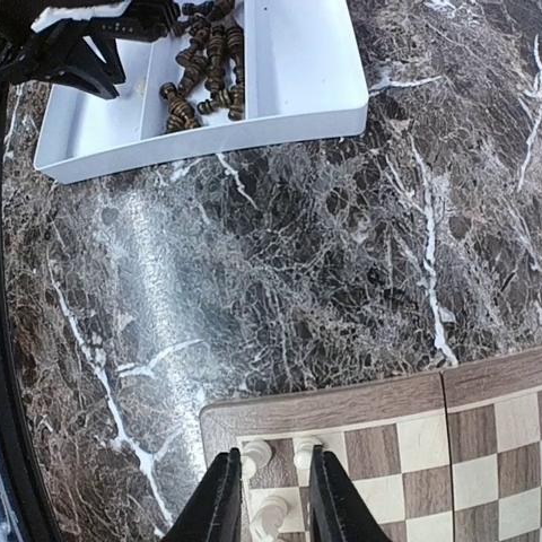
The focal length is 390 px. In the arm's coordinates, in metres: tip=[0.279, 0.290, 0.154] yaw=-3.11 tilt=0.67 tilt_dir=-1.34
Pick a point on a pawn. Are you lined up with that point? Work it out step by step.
Pawn: at (300, 445)
Spot straight below the gripper: (309, 407)
Error right in the image ~ -0.005 m
Error up in the image ~ -0.022 m
Image right, in the arm's axes = (cos(yaw), sin(yaw)) = (cos(-3.11), sin(-3.11)) = (-1.000, -0.032)
Image up, in the arm's axes = (-sin(yaw), cos(yaw)) = (0.032, -1.000)
Move = error right * image right + error up * image up = -0.005 * (-1.000, -0.032) + (-0.022) * (0.032, -1.000) = (0.004, 0.022) m
New position = tip + move = (0.279, 0.290) + (0.004, 0.022) = (0.283, 0.312) m
Distance to move = sqrt(0.004**2 + 0.022**2) = 0.022 m
Lined up (within 0.02 m)? 0.022 >= 0.02, so no
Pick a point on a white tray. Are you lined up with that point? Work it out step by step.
White tray: at (303, 67)
Spot straight below the gripper: (309, 407)
Error right in the image ~ 0.002 m
Error up in the image ~ 0.246 m
Image right, in the arm's axes = (cos(yaw), sin(yaw)) = (cos(-3.11), sin(-3.11)) = (-1.000, -0.032)
Image up, in the arm's axes = (-sin(yaw), cos(yaw)) = (0.032, -1.000)
Move = error right * image right + error up * image up = 0.002 * (-1.000, -0.032) + 0.246 * (0.032, -1.000) = (0.006, -0.246) m
New position = tip + move = (0.279, 0.290) + (0.006, -0.246) = (0.285, 0.044) m
Distance to move = sqrt(0.006**2 + (-0.246)**2) = 0.246 m
Lined up (within 0.02 m)? 0.246 >= 0.02, so no
